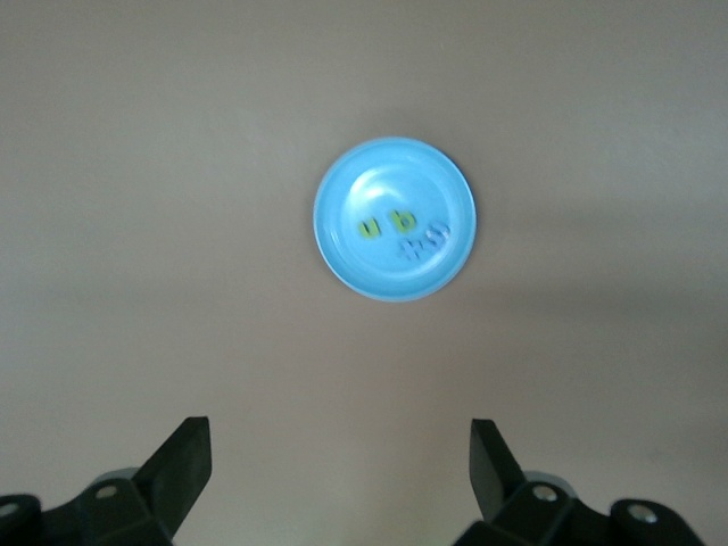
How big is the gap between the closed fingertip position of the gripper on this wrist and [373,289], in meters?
0.41

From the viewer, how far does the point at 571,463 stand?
0.61m

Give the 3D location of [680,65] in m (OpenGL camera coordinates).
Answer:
(0.354, 0.241, -0.495)

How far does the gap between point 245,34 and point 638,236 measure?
54.8 cm

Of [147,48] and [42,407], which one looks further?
[42,407]

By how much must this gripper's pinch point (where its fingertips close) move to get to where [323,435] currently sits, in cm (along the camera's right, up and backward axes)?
(-5.4, -16.8, -48.1)

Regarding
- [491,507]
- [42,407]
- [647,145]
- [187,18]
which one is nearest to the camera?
[491,507]

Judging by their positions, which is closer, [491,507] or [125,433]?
[491,507]

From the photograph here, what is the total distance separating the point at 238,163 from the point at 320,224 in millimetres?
139

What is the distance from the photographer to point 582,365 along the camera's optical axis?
1.896ft

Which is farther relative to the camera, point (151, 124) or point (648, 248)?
point (151, 124)

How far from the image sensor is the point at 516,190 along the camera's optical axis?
544 millimetres

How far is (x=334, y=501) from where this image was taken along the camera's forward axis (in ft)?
2.18

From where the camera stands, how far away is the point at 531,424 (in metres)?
0.60

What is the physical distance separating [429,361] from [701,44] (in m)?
0.48

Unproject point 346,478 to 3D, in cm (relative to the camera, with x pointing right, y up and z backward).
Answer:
(-3.2, -29.9, -65.6)

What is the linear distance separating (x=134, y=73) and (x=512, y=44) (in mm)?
478

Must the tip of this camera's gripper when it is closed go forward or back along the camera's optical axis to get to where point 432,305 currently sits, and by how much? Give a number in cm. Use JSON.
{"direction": "forward", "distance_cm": 42.2}

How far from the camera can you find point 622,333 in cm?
56.4

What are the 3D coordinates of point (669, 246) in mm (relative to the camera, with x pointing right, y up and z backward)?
(370, 39, -536)

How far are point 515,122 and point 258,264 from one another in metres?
0.38

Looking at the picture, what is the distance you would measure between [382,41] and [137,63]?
32.1 cm

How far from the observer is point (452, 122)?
1.761ft

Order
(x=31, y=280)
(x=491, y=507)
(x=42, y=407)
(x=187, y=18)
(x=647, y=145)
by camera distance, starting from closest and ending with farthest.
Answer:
1. (x=491, y=507)
2. (x=647, y=145)
3. (x=187, y=18)
4. (x=31, y=280)
5. (x=42, y=407)

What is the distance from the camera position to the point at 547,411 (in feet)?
1.96

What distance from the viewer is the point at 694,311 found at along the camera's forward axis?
548 mm

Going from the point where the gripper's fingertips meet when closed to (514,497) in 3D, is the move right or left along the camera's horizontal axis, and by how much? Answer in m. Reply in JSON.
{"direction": "right", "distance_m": 0.046}
